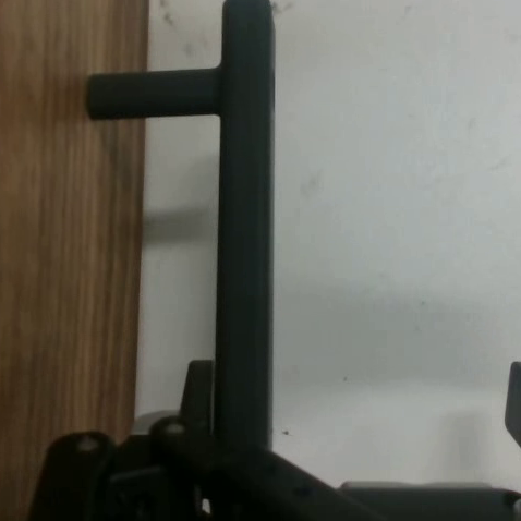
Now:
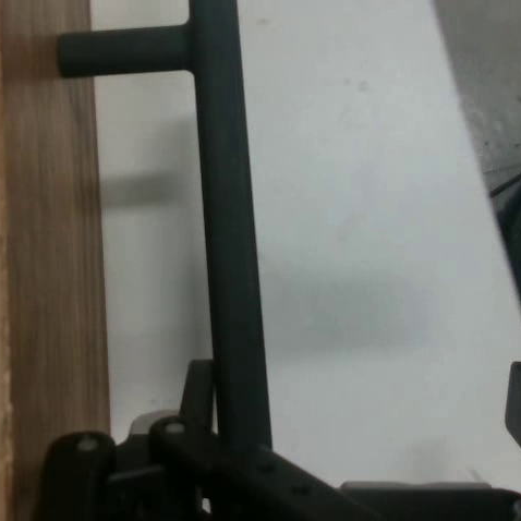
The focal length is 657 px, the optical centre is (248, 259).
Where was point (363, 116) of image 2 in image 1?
out of view
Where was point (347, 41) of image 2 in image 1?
out of view
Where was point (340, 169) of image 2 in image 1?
out of view
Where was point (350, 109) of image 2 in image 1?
out of view
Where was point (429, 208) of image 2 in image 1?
out of view
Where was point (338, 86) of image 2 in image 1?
out of view
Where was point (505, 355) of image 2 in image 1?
out of view
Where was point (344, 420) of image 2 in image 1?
out of view
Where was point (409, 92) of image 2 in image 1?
out of view
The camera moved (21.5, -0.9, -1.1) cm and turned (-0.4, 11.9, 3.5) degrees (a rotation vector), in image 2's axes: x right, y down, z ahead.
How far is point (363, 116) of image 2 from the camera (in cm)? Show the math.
Same point in image 1: out of view, so can't triangulate
Depth ≈ 26.6 cm
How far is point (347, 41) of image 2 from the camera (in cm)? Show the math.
Same point in image 1: out of view, so can't triangulate
Depth ≈ 27.1 cm
